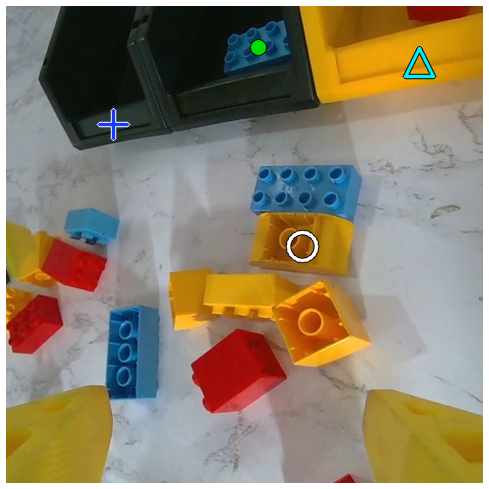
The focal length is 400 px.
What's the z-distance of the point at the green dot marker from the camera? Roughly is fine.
293 mm
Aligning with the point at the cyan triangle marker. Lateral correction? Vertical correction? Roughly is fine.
right by 95 mm, then up by 76 mm
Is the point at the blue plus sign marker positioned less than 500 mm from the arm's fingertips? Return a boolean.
true
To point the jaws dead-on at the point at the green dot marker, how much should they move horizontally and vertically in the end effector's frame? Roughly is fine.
right by 14 mm, then up by 88 mm
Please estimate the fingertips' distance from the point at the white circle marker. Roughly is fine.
151 mm
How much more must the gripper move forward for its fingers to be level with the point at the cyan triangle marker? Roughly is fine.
164 mm
